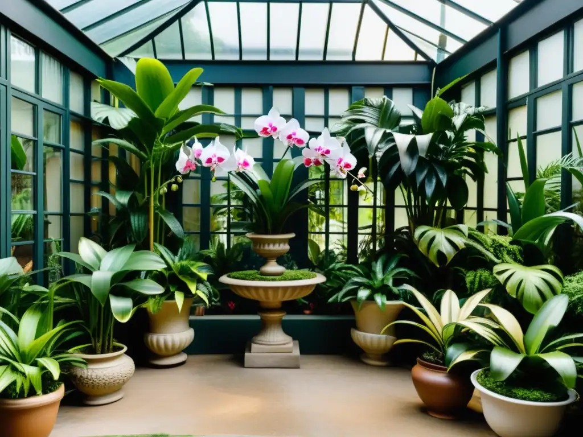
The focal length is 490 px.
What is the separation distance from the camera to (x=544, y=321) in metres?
2.26

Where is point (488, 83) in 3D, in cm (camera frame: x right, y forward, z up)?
(153, 380, 105)

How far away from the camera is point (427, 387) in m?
2.60

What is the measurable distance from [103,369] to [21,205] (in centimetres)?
116

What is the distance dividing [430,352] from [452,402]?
369 millimetres

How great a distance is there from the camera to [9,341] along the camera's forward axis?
89.3 inches

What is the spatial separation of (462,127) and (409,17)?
1.41 meters

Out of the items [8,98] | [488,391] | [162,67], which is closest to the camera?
[488,391]

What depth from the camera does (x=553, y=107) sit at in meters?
3.05

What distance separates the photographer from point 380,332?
141 inches

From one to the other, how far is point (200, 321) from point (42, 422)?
1.71 m

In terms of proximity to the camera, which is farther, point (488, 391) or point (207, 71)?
point (207, 71)

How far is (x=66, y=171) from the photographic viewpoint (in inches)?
142

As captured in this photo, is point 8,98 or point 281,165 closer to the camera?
point 8,98

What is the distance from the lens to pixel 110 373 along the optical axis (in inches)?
110

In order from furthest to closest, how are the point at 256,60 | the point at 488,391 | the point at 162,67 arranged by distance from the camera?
the point at 256,60 → the point at 162,67 → the point at 488,391

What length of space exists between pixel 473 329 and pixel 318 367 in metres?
1.46

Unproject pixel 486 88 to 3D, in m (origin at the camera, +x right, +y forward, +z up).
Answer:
(1.53, 3.83, 1.02)

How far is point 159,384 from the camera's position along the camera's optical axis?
3.19m

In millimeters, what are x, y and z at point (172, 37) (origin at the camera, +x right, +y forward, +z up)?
(-1097, 4477, 1662)

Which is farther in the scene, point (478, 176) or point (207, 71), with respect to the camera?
point (207, 71)

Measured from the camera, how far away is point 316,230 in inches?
175

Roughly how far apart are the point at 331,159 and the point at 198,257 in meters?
1.32
